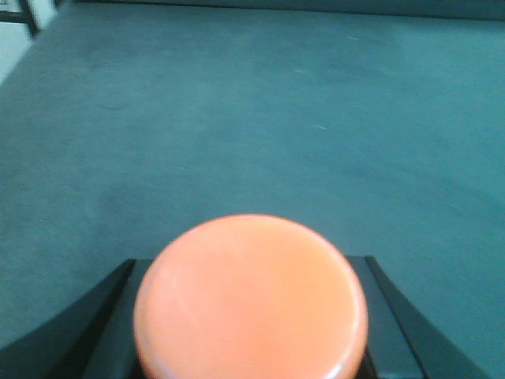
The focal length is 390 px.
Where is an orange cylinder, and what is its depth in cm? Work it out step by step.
Pixel: (249, 298)
Opposite edges: (137, 296), (364, 296)
Size in pixels = 364 - 137 = 227 px
Physical size ≈ 5.0 cm
Distance from the camera = focal length * physical size / size in pixels = 390 * 5.0 / 227 = 8.6 cm
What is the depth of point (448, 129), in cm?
48.7
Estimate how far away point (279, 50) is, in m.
0.596
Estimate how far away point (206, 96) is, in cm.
52.3
